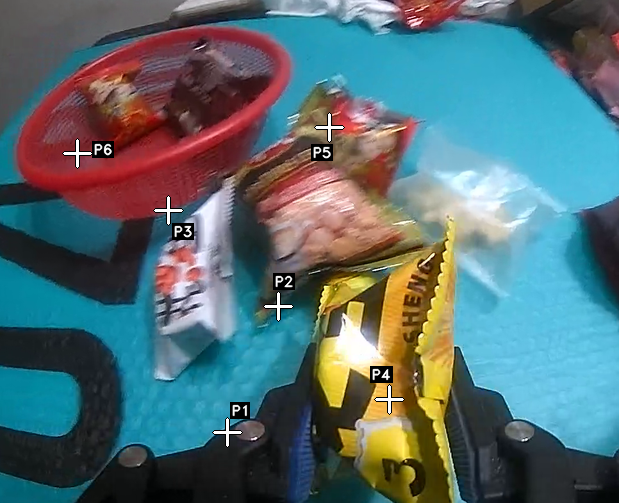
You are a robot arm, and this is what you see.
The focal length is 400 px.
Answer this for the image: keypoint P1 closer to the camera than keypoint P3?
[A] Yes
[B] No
[A]
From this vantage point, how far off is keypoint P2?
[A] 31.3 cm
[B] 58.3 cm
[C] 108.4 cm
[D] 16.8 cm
[D]
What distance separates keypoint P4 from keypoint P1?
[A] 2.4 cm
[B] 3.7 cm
[B]
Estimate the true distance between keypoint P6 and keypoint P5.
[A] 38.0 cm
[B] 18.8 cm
[B]
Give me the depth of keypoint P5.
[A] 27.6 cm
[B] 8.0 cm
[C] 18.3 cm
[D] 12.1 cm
[C]
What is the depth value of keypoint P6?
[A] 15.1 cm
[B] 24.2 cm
[B]
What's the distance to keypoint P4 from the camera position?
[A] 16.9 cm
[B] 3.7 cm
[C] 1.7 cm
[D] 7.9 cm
[D]
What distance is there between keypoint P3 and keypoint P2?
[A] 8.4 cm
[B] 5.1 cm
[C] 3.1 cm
[A]
